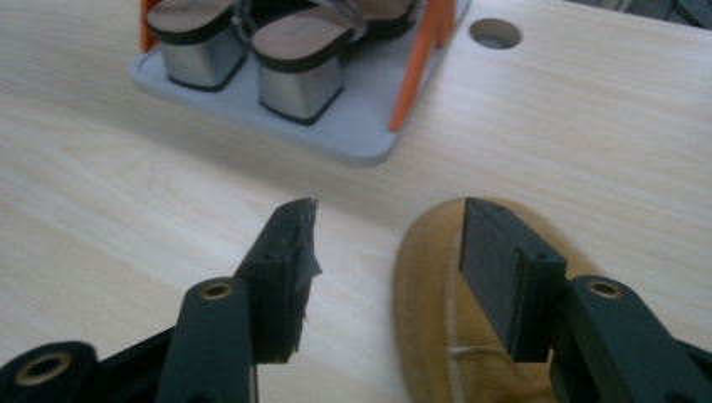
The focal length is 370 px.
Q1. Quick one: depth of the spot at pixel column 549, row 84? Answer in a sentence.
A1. From the viewpoint of this photo, the spot at pixel column 549, row 84 is 299 millimeters away.

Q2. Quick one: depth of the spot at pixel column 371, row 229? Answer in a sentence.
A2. From the viewpoint of this photo, the spot at pixel column 371, row 229 is 235 millimeters away.

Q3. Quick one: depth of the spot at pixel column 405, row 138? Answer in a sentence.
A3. From the viewpoint of this photo, the spot at pixel column 405, row 138 is 274 millimeters away.

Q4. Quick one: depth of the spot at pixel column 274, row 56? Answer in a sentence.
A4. From the viewpoint of this photo, the spot at pixel column 274, row 56 is 228 millimeters away.

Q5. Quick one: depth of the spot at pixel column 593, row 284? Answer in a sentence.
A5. From the viewpoint of this photo, the spot at pixel column 593, row 284 is 67 millimeters away.

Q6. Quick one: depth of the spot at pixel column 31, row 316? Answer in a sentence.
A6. From the viewpoint of this photo, the spot at pixel column 31, row 316 is 211 millimeters away.

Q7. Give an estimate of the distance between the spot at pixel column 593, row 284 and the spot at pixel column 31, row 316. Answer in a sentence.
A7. Between the spot at pixel column 593, row 284 and the spot at pixel column 31, row 316, the distance is 278 millimeters.

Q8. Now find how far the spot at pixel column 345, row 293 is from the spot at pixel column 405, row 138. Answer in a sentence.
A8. Taking depth into account, the spot at pixel column 405, row 138 and the spot at pixel column 345, row 293 are 125 millimeters apart.

